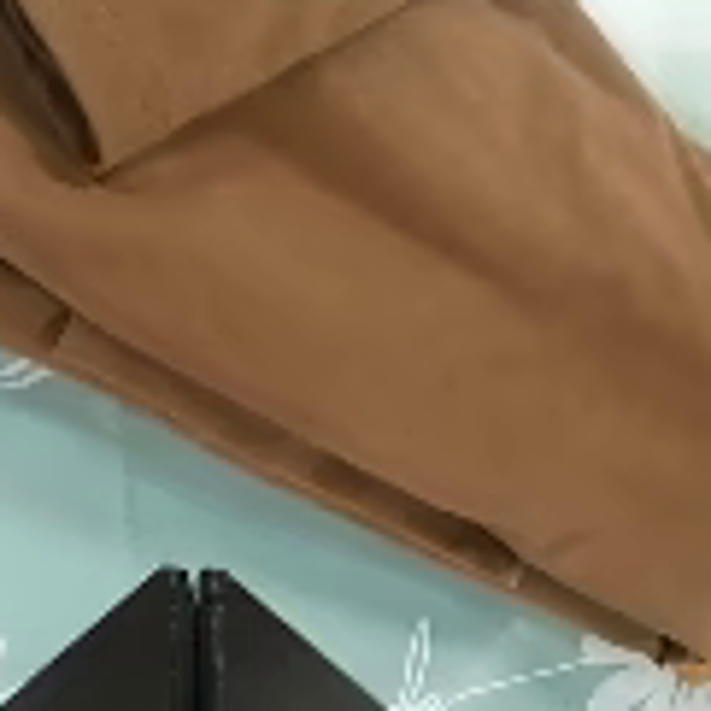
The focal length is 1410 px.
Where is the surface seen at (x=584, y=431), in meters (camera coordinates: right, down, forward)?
(0.072, 0.024, 0.455)

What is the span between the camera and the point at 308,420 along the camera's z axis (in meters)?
0.390

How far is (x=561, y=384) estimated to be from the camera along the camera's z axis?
0.452m

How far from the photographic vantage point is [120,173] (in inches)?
14.23

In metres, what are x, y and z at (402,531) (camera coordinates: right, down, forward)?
(0.014, 0.052, 0.417)

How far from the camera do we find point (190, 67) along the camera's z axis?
14.33 inches

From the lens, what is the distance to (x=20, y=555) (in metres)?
0.351

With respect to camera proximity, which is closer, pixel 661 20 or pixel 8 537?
pixel 8 537

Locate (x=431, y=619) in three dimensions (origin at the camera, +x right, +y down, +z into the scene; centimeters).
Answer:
(2.3, 8.1, 43.2)

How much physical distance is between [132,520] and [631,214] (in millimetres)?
196

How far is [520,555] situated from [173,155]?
16.4 centimetres

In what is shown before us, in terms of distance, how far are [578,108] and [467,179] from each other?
0.057 metres

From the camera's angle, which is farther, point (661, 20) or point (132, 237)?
point (661, 20)

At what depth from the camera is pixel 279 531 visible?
0.400 metres

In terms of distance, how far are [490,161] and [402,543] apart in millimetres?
118

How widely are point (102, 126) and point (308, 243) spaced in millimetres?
77

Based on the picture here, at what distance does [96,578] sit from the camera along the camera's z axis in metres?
0.364

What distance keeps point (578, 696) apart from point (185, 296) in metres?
0.201

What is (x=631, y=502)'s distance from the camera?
0.461m

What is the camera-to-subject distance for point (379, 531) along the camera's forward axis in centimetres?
41.7
